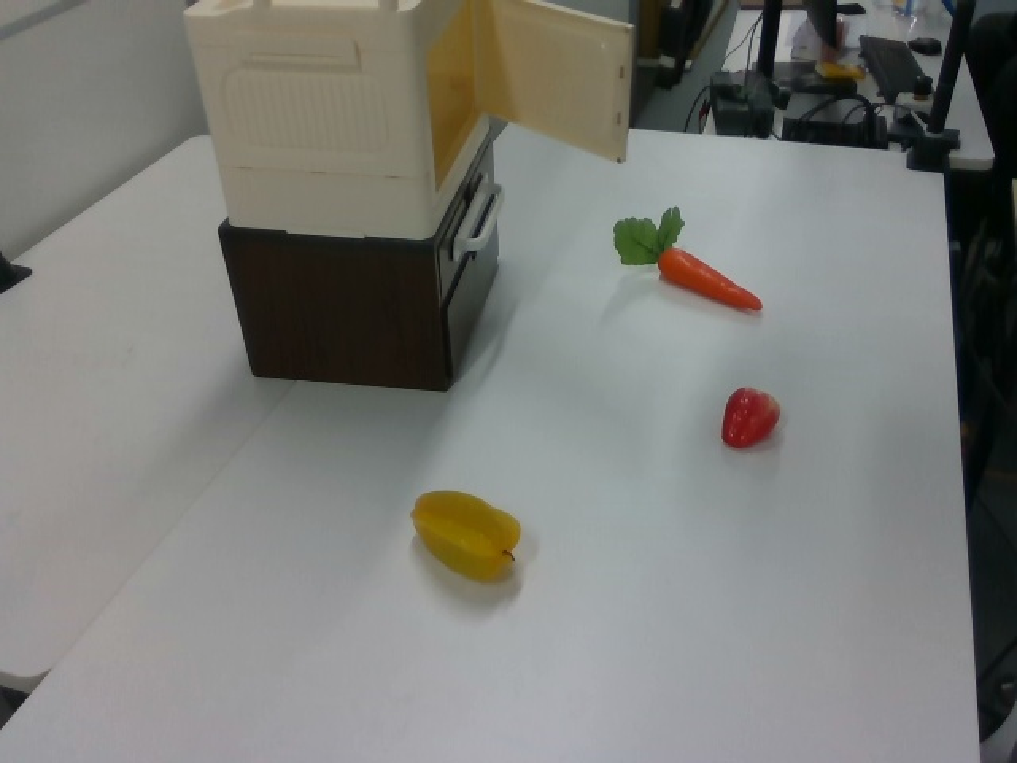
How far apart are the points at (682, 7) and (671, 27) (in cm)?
2.5
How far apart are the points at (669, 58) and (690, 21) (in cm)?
4.3
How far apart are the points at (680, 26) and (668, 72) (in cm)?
6.8
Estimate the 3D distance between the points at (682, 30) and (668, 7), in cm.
3.0
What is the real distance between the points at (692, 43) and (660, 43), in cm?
6.5
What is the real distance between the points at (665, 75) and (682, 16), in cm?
8.5
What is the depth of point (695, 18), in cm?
104.4
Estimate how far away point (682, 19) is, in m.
1.010
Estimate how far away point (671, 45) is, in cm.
104.8
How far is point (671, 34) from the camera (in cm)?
103.1
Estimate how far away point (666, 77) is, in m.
1.081
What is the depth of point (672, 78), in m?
1.086
